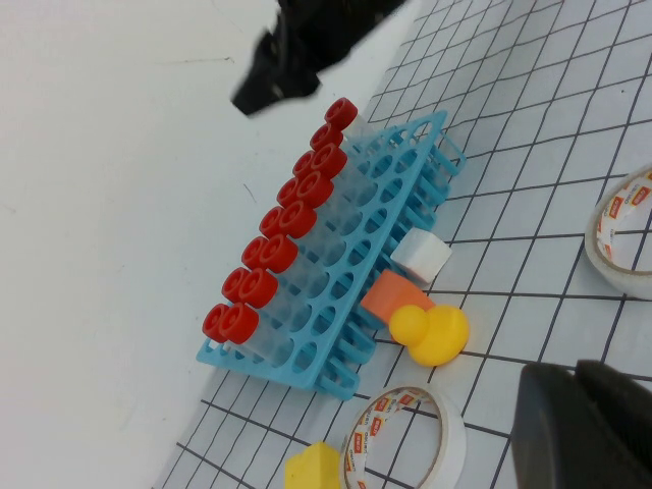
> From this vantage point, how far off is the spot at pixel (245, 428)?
56.4 centimetres
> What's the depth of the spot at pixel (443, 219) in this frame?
53.2 centimetres
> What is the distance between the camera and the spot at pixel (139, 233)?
62.9 centimetres
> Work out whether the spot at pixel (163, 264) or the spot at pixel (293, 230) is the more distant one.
The spot at pixel (163, 264)
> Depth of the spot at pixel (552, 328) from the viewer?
38.2 centimetres
